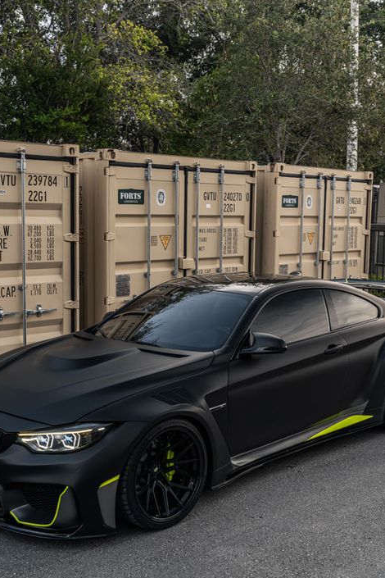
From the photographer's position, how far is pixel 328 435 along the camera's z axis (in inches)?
227

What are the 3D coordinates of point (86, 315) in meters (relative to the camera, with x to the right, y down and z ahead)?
(-1.33, 0.33, 9.00)

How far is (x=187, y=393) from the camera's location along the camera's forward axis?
15.3 feet

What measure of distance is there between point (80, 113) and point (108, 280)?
36.7 ft

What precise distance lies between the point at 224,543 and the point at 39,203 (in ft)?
15.1

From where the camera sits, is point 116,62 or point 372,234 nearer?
point 372,234

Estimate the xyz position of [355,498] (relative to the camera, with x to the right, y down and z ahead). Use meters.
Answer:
(1.16, 1.49, 5.09)

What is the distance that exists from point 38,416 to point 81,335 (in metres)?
1.58

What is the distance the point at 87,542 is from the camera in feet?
14.4

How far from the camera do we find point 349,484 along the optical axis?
534cm

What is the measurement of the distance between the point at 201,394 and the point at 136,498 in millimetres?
790

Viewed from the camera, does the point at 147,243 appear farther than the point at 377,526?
Yes

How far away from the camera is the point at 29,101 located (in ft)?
57.9

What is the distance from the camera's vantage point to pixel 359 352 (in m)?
6.01

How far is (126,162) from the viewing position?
27.9ft

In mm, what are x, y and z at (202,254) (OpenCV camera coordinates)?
(136, -457, 9523)

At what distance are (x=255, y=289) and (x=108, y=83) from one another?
47.5ft

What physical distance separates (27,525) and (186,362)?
144cm

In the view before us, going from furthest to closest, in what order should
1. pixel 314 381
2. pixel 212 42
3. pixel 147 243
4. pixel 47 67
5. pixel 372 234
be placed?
pixel 212 42, pixel 47 67, pixel 372 234, pixel 147 243, pixel 314 381

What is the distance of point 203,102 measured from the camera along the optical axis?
67.5ft

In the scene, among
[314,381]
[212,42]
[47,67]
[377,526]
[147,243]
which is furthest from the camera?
[212,42]

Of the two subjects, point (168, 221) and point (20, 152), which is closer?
point (20, 152)

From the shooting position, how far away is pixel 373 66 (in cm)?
1776
